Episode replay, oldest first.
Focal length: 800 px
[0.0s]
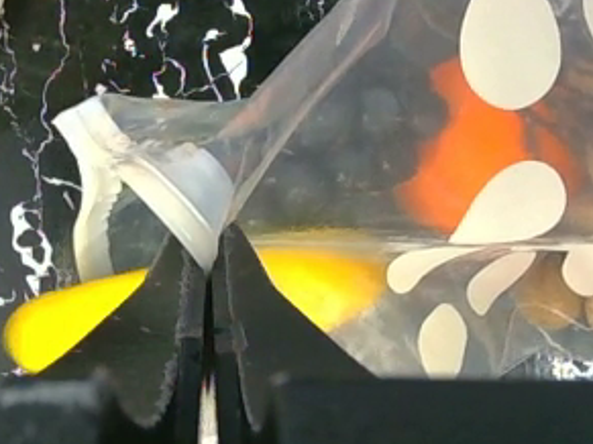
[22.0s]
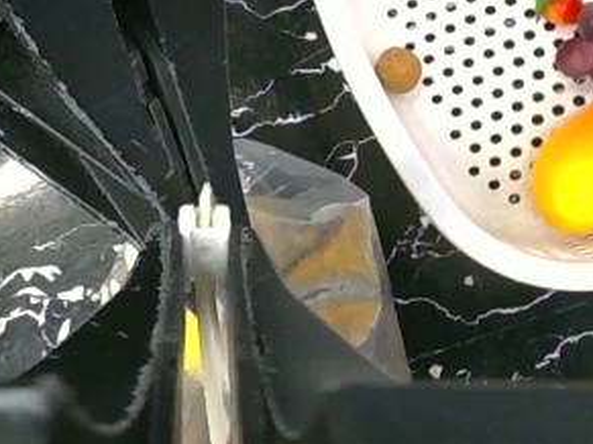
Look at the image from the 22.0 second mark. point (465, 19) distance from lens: 436 mm
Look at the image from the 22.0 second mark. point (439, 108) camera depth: 428 mm
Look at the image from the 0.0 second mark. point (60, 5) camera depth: 429 mm
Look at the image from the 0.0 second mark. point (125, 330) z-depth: 94 mm
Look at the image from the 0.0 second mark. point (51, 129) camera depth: 438 mm
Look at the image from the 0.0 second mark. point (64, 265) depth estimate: 445 mm
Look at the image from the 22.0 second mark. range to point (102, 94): 137 mm
